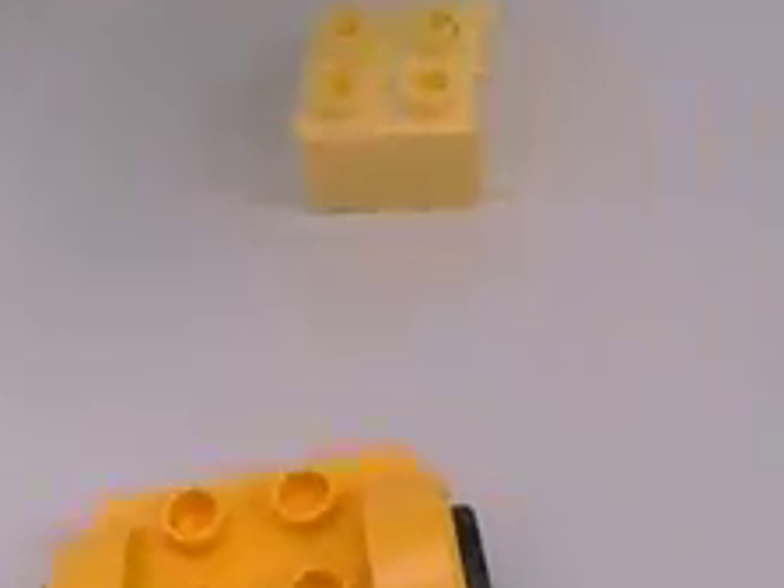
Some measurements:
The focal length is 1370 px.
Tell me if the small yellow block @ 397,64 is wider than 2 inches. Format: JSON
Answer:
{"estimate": false}
